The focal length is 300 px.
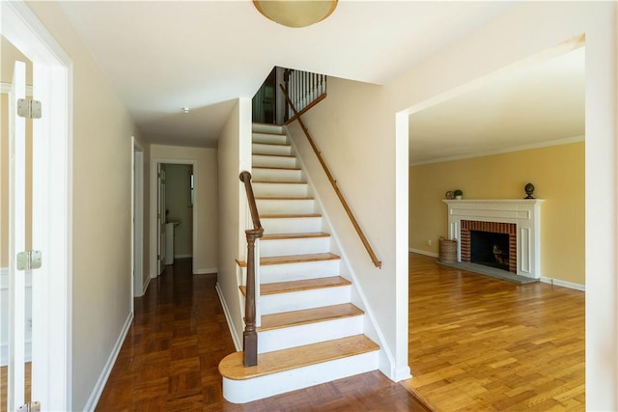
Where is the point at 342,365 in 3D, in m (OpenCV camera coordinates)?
(0.24, 1.14, 2.12)

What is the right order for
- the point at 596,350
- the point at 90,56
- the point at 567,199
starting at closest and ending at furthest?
the point at 596,350, the point at 90,56, the point at 567,199

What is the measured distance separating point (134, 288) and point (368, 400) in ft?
11.1

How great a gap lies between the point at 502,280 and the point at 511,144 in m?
2.19

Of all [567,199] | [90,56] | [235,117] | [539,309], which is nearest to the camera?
[90,56]

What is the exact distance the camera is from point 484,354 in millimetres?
2449

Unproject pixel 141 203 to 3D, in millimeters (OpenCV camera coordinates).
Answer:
(-2219, -38, 3910)

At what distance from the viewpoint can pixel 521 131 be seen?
12.8 ft

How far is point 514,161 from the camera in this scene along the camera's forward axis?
16.4 ft

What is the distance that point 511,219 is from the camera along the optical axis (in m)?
5.01

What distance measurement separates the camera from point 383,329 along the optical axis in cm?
223

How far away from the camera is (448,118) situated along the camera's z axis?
331cm

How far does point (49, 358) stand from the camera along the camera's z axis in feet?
4.44

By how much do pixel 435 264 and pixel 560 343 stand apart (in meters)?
3.22

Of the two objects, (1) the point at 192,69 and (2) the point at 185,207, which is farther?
(2) the point at 185,207

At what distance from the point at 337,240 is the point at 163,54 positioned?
2064 mm

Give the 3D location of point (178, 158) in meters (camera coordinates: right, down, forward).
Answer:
(-2.21, -0.80, 4.99)

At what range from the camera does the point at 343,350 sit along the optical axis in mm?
2184

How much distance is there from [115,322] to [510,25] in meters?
3.26

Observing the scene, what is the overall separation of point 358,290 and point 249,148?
5.15ft

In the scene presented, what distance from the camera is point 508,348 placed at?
2549mm

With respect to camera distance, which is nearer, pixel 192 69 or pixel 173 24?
pixel 173 24
